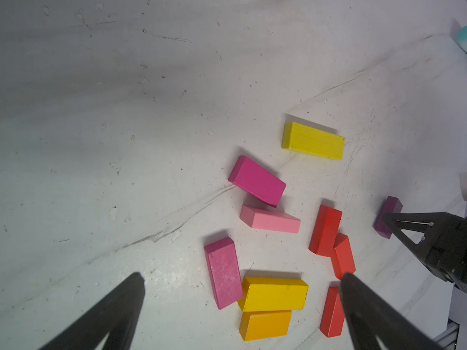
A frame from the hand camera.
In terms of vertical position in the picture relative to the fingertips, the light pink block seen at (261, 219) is further up.
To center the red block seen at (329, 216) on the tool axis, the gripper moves 11.3 cm to the right and 7.8 cm down.
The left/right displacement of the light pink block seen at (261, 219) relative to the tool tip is 1.7 cm to the right.
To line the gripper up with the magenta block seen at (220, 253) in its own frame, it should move 2.3 cm to the left and 6.5 cm down.
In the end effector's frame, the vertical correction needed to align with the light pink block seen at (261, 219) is 3.8 cm down.
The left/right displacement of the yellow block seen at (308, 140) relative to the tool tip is 7.5 cm to the right.
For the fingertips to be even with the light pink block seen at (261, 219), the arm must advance 9.1 cm.
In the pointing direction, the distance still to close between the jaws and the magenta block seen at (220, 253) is 7.6 cm.
